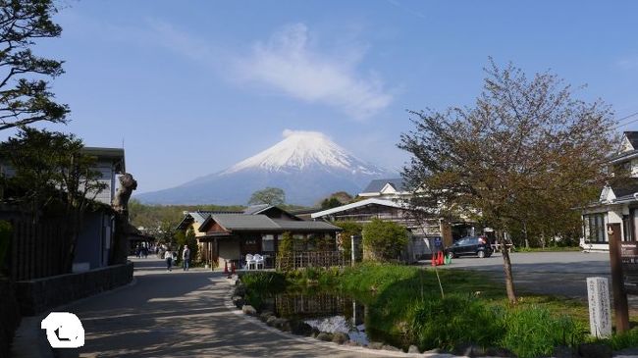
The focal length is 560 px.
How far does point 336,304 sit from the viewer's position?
18.8m

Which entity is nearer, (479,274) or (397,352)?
(397,352)

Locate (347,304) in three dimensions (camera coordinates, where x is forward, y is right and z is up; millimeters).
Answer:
(18625, 971, -4213)

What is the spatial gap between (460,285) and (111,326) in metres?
10.7

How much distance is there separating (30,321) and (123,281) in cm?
1105

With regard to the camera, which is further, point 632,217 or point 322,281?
point 632,217

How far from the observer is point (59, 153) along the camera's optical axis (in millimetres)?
15055

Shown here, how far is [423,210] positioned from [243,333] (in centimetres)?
605

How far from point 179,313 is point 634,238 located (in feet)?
87.3

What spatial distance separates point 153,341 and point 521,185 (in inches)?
312

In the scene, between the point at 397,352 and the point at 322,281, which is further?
the point at 322,281

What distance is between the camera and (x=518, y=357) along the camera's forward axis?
312 inches

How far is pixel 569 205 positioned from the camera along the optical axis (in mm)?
11898

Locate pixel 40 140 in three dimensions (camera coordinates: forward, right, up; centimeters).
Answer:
(1291, -647, 89)

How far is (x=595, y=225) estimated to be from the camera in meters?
37.8

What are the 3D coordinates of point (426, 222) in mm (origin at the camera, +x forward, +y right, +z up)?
(14633, 2832, -1138)

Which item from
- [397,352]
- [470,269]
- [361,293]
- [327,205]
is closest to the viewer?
[397,352]

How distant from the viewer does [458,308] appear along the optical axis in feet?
34.0

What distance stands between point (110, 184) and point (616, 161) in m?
22.9

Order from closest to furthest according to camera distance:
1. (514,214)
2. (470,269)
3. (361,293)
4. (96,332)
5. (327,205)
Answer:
(96,332) → (514,214) → (361,293) → (470,269) → (327,205)

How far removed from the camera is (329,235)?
3734 centimetres

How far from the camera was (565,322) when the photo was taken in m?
8.70

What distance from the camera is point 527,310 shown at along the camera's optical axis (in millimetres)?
9383
